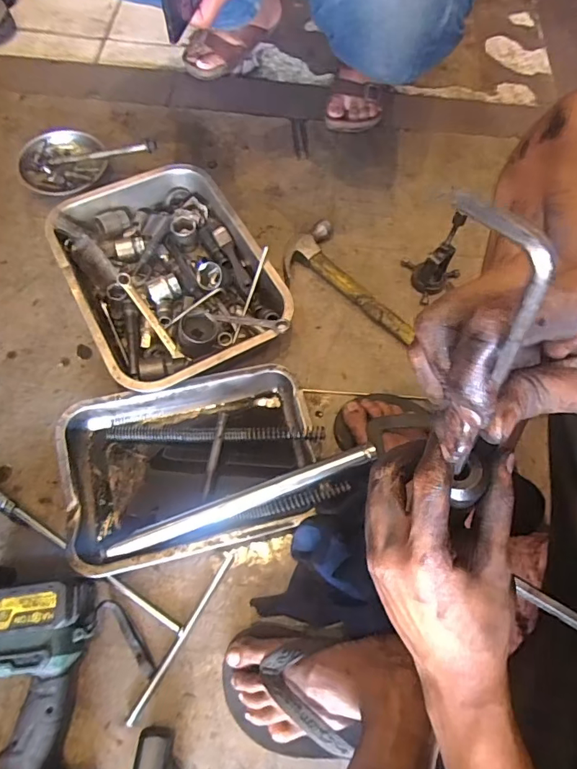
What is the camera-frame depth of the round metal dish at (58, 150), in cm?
81.2
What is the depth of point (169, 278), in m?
0.66
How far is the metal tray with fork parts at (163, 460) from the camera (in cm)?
59.2
